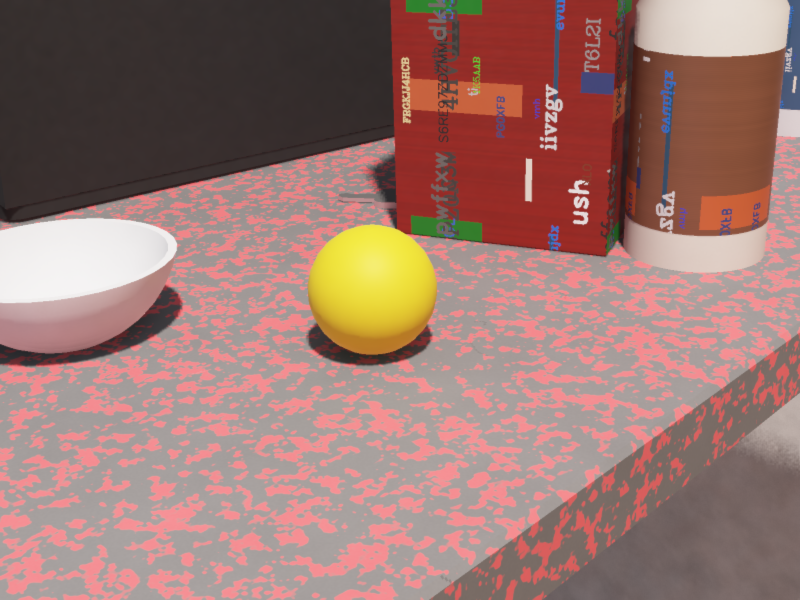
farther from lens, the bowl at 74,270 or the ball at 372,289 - the bowl
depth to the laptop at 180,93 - 54.4 centimeters
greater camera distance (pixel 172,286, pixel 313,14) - pixel 313,14
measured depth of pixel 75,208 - 53.2 centimeters
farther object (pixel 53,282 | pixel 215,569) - pixel 53,282
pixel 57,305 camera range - 35.6 centimeters
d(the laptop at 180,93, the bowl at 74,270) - 14.9 centimeters
